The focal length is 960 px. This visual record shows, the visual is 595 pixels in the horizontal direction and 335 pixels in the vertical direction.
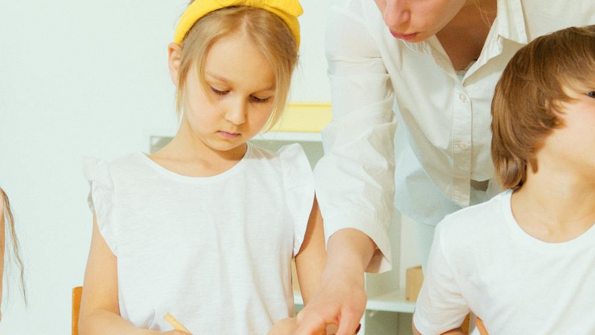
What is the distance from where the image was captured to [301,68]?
321cm

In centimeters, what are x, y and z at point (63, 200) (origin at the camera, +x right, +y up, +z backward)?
(-88, -12, -354)

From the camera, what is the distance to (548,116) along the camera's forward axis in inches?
54.1

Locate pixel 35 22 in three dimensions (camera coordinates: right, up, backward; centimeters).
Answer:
(-99, 55, -356)

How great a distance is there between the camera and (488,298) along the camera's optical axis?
1.36 metres

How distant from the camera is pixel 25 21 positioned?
357 cm

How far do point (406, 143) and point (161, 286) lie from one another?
64 cm

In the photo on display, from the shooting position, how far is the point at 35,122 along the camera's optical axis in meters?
3.57

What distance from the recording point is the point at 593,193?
1.37 meters

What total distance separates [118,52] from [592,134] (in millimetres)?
2397

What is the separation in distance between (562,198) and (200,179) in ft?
1.77

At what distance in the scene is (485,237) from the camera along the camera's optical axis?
137 centimetres

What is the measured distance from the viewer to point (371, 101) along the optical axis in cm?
156

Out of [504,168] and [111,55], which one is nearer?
[504,168]

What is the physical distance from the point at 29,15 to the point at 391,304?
1832 millimetres

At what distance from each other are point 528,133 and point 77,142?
94.8 inches

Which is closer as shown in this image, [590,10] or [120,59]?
[590,10]

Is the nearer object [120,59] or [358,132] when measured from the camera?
[358,132]

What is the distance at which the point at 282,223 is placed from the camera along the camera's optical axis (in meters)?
1.51

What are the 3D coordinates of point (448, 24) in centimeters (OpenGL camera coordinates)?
(24, 23, -157)

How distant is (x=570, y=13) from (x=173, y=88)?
6.63 feet
